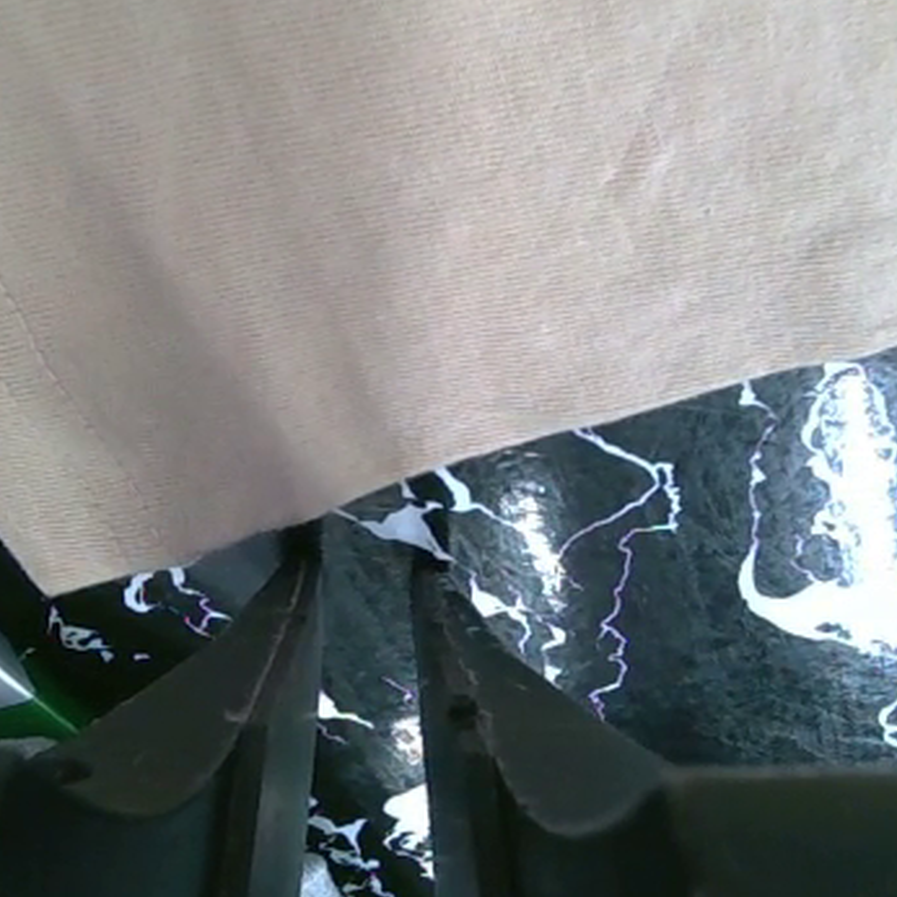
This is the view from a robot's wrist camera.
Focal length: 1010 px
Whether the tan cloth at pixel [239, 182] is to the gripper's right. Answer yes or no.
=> no
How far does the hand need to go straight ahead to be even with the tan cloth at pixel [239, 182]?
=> approximately 1.1cm
